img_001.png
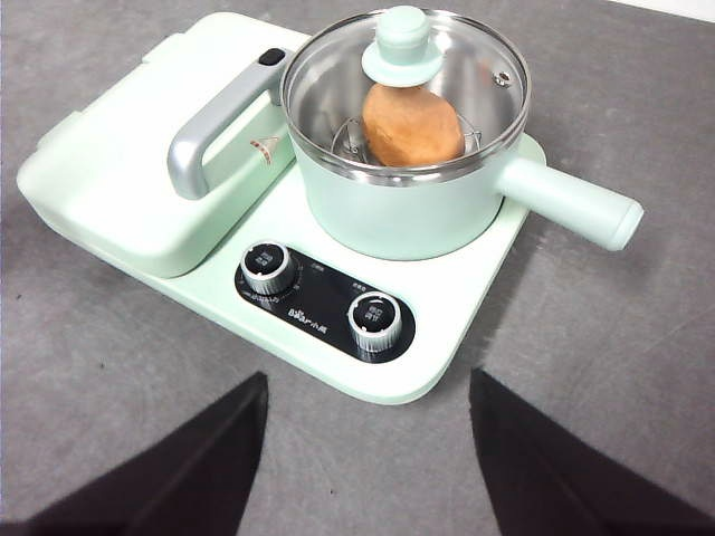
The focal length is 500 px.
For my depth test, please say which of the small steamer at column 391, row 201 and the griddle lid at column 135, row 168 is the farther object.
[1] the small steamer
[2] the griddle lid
[2]
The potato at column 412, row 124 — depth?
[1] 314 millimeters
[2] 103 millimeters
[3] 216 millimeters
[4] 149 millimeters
[1]
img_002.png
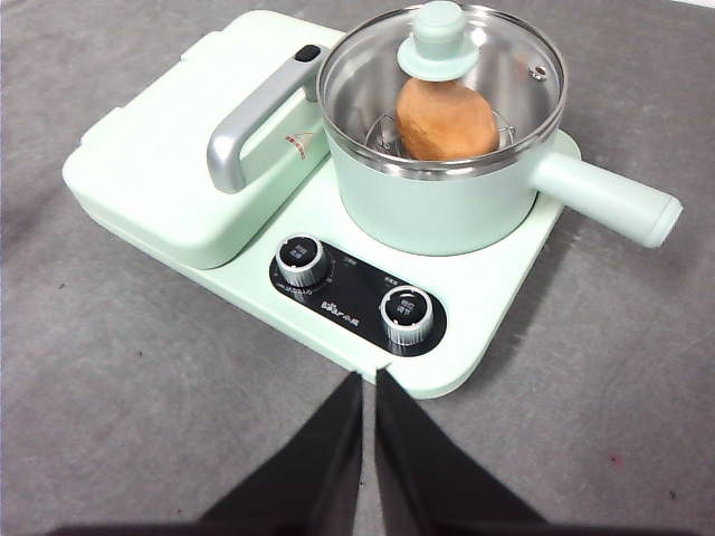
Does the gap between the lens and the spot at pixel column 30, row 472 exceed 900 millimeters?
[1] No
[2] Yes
[1]
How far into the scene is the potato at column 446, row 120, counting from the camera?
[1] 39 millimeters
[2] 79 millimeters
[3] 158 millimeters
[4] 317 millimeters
[4]
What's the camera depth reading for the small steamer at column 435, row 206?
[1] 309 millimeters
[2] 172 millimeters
[1]
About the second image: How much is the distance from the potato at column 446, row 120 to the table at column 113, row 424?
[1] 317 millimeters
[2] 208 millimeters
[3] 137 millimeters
[1]
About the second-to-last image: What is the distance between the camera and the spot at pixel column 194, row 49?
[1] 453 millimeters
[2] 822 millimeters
[1]
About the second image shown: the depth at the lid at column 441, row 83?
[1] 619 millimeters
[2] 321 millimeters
[2]
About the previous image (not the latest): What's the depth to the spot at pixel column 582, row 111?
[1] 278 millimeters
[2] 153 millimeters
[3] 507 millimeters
[3]
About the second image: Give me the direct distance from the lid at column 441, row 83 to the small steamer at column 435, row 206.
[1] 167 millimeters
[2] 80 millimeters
[2]
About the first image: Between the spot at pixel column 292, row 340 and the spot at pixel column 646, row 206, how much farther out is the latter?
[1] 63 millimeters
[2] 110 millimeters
[2]
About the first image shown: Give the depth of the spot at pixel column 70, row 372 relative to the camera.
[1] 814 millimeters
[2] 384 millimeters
[2]
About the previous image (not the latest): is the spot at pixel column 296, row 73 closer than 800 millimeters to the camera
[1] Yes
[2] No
[1]
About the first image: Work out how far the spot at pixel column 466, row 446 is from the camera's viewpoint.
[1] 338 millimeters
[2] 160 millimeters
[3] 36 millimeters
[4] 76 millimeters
[1]
